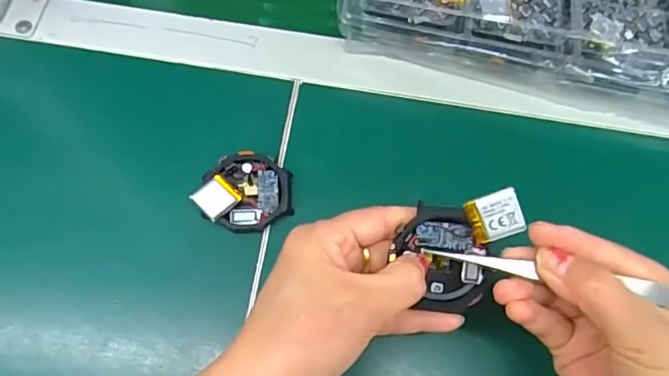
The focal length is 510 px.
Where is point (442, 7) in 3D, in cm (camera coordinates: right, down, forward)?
(7.1, -11.8, 33.7)

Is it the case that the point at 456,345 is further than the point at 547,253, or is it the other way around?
the point at 456,345

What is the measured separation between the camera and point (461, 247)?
249 mm

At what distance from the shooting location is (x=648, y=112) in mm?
356

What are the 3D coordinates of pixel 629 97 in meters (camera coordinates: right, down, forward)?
(0.204, -0.063, 0.355)

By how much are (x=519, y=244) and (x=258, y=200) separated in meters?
0.150

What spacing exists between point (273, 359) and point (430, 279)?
9.3cm

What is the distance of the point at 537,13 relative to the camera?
1.115 feet

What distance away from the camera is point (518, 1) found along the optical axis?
0.343 m

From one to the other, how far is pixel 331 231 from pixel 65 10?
268mm

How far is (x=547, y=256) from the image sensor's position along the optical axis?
0.232 m

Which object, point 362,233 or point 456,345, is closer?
point 362,233

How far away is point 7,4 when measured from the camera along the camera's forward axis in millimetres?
355

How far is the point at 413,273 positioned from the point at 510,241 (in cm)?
5.2

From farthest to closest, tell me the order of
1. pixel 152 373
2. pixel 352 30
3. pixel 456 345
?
pixel 352 30
pixel 456 345
pixel 152 373

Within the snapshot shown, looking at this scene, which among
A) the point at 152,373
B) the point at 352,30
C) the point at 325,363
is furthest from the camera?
the point at 352,30

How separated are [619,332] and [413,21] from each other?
8.78 inches

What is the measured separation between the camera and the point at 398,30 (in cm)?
34.3

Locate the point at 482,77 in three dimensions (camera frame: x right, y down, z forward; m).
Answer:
(0.102, -0.076, 0.353)

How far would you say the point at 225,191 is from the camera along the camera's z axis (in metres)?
0.303

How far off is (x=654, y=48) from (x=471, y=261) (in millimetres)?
205

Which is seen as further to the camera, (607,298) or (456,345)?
(456,345)

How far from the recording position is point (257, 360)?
206mm
